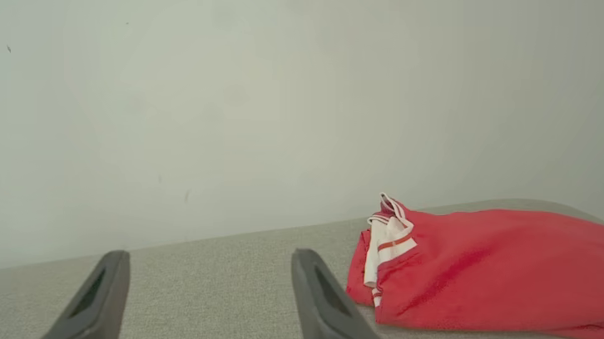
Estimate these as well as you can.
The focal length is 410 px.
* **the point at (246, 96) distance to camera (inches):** 20.7
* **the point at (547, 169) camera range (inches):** 23.8
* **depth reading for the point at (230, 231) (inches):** 23.0
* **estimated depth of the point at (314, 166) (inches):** 22.3
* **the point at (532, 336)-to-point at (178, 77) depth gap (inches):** 9.5
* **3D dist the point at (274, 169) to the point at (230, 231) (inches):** 4.4
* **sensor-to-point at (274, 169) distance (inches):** 22.1
